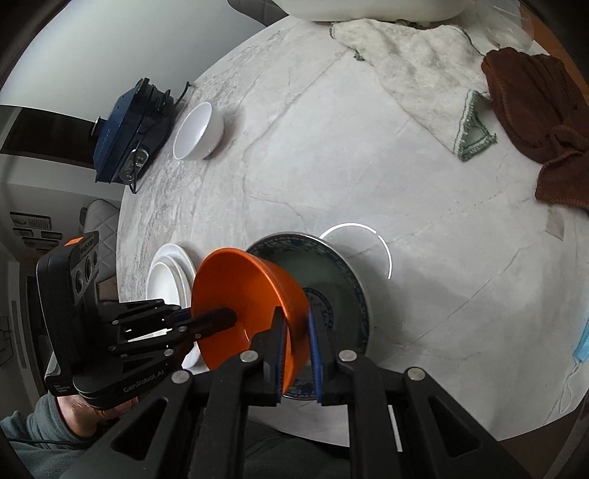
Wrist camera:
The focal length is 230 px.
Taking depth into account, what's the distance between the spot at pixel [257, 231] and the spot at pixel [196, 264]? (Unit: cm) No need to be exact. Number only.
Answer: 14
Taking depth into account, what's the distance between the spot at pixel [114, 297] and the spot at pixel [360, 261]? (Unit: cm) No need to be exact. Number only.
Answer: 271
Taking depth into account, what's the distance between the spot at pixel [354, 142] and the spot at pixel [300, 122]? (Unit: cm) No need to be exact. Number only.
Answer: 8
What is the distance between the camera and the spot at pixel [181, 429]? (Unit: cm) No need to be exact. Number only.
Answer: 5
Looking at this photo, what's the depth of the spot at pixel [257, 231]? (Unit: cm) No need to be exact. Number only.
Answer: 27
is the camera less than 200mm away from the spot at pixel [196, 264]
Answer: no
